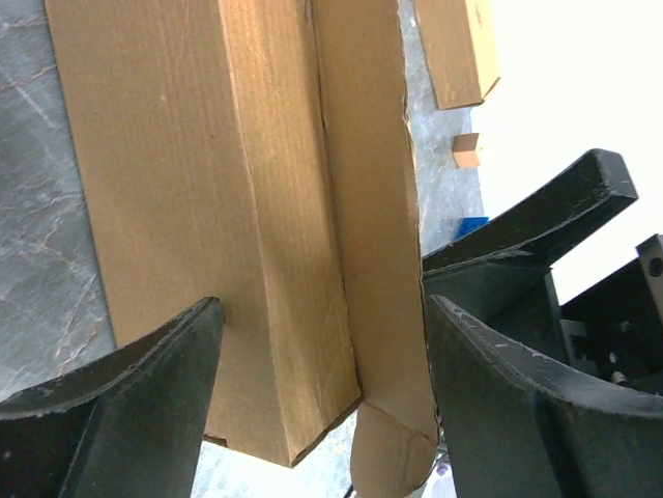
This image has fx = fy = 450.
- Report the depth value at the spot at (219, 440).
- 6.7 inches
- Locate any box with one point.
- (214, 187)
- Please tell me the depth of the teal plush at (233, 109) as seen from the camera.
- not visible
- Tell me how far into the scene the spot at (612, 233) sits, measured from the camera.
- 23.9 inches
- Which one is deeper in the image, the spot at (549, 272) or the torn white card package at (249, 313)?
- not in this picture
